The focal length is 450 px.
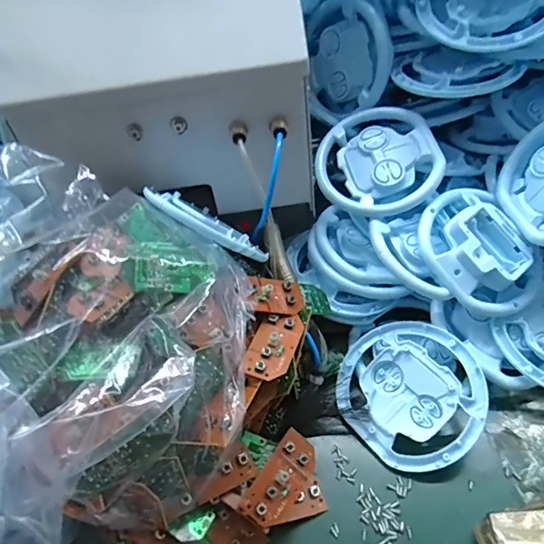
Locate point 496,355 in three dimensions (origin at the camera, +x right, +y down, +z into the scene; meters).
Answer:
(0.170, 0.063, 0.342)

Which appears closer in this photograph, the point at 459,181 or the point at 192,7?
the point at 192,7

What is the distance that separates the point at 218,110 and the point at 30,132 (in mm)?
136

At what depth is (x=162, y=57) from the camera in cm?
34.8

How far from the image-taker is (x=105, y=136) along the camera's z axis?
1.096 ft

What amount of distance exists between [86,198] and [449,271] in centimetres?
26.9

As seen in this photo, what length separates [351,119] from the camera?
1.290 feet

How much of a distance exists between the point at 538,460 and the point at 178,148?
344 millimetres

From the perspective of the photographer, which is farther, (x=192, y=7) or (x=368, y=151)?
(x=368, y=151)

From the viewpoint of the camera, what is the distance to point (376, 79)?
1.291 ft

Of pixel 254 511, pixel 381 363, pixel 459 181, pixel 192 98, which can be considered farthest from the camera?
pixel 459 181

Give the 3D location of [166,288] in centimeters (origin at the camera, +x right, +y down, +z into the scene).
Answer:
(-6.7, 1.1, 28.5)

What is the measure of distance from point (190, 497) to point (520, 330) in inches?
10.56

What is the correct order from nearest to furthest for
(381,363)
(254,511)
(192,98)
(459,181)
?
(254,511)
(192,98)
(381,363)
(459,181)

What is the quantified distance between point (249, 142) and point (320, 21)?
0.529ft

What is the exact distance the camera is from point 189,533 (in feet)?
0.919

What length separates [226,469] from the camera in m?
0.286

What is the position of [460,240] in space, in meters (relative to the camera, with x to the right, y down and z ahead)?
(0.141, -0.023, 0.337)

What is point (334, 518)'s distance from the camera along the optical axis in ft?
0.990

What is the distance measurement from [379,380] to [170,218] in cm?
19.8

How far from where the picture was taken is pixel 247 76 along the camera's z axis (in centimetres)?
31.1

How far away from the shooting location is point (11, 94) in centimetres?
31.4

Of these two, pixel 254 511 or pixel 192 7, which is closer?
pixel 254 511
